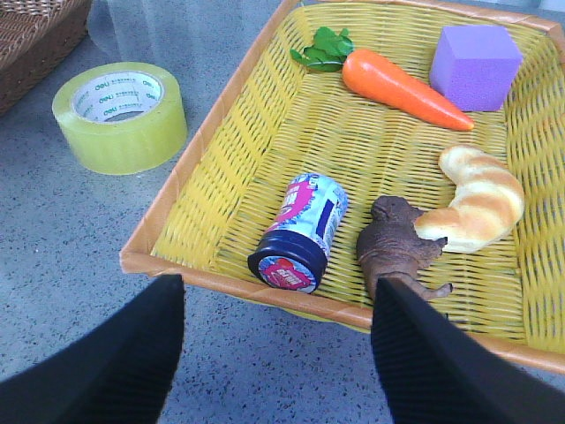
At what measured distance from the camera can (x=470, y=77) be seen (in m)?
0.41

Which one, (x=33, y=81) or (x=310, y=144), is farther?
(x=33, y=81)

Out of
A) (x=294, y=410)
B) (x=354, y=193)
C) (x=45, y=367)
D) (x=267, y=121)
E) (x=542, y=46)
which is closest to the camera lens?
(x=45, y=367)

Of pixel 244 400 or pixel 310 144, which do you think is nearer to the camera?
pixel 244 400

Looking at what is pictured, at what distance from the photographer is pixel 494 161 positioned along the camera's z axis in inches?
13.59

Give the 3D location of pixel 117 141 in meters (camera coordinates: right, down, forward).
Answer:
(-0.136, -0.050, 0.367)

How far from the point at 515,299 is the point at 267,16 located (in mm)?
448

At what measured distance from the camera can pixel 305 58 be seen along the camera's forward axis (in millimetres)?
451

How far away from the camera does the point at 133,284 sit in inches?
12.66

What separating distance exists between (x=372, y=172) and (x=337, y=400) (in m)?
0.19

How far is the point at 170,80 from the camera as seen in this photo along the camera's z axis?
411 mm

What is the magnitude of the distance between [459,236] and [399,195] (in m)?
0.07

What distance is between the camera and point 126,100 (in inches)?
17.31

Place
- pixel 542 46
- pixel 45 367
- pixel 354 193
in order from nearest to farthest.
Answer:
1. pixel 45 367
2. pixel 354 193
3. pixel 542 46

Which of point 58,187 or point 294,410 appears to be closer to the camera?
point 294,410

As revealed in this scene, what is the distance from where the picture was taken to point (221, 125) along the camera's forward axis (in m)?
0.33

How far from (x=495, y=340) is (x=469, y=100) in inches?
11.19

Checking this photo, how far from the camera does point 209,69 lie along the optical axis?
49.7 cm

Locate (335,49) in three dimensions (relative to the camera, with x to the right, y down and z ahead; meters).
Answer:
(0.058, -0.158, 0.454)

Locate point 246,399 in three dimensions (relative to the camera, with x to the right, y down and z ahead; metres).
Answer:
(-0.020, 0.122, 0.270)

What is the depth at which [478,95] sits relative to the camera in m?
0.43

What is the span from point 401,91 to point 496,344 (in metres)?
0.28

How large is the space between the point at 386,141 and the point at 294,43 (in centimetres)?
14.5
